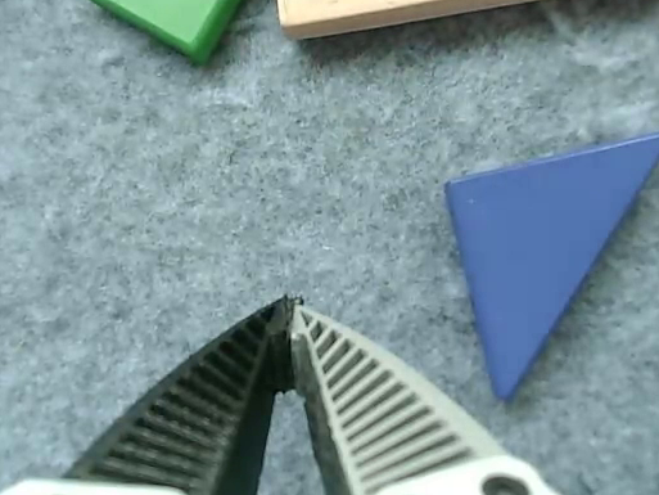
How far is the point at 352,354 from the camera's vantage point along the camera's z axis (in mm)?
103

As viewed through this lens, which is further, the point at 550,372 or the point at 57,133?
the point at 57,133

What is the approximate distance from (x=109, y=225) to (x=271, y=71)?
55mm

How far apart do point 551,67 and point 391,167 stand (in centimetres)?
4.1

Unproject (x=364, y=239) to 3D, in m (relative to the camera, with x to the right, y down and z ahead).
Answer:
(0.008, -0.002, 0.133)

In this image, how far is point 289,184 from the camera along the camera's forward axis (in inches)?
5.38

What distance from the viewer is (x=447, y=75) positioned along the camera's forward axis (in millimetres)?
132

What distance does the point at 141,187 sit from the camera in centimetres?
14.2

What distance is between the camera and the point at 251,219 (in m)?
0.138

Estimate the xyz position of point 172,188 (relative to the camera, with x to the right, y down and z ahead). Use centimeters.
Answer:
(-3.8, -1.4, 14.1)

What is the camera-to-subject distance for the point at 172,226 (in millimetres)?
141

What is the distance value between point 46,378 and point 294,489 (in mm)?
67

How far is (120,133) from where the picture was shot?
144 mm

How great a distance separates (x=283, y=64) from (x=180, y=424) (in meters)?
0.087

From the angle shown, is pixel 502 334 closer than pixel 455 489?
No

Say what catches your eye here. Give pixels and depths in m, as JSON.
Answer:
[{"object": "dark blue triangle", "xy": [547, 244], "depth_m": 0.118}]

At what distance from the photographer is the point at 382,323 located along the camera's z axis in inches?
5.19

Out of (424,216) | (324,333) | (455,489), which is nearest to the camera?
(455,489)
